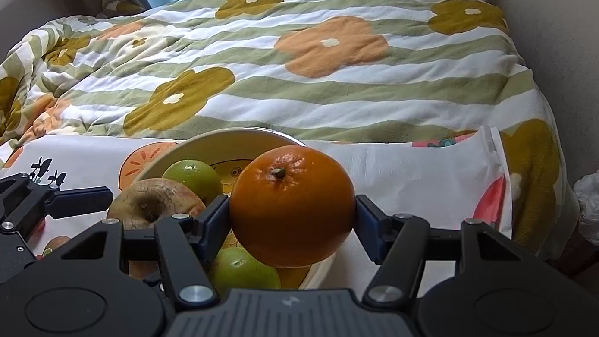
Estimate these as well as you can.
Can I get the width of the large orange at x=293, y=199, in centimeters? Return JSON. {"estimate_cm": 5.0}
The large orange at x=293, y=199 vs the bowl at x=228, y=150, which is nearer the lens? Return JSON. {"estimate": "large orange"}
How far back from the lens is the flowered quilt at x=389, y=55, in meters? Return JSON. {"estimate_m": 0.720}
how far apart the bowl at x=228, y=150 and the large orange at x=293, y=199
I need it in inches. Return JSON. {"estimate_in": 8.0}
